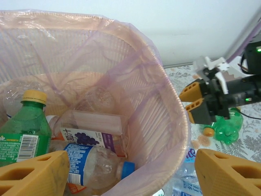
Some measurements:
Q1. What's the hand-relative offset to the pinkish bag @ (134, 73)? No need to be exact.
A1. 1 centimeter to the right, 0 centimeters up and 16 centimeters forward, gripper frame.

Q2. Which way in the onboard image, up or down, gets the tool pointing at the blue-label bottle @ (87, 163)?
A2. Move the hand down.

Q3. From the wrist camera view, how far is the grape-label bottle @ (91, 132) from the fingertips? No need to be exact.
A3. Something like 18 centimeters.

